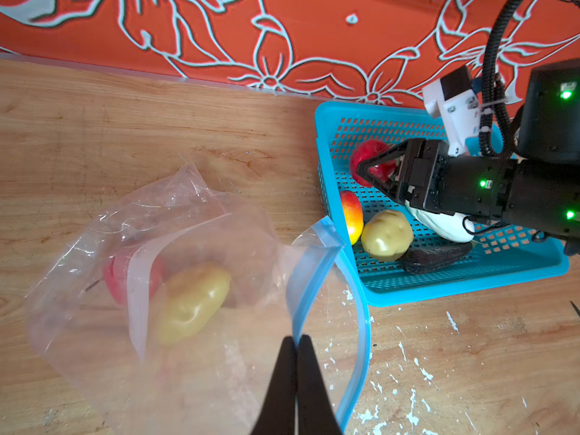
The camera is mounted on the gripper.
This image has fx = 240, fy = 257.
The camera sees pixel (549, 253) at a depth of 14.0 inches.
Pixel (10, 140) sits 13.0 inches from the camera.
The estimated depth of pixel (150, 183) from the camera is 13.9 inches.
